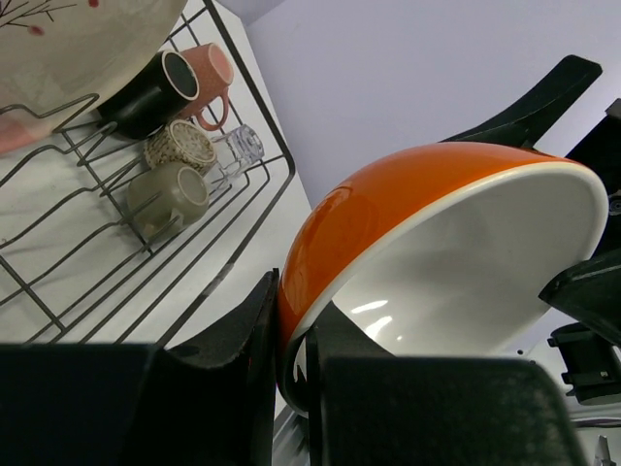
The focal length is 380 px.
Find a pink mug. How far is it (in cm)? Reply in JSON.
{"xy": [208, 60], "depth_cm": 40.0}
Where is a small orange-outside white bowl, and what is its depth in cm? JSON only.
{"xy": [437, 247], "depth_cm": 16.5}
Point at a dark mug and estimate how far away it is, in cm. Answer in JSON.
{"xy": [160, 91], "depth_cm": 34.4}
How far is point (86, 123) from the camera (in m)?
0.351
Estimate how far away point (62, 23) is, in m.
0.214
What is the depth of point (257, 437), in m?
0.086
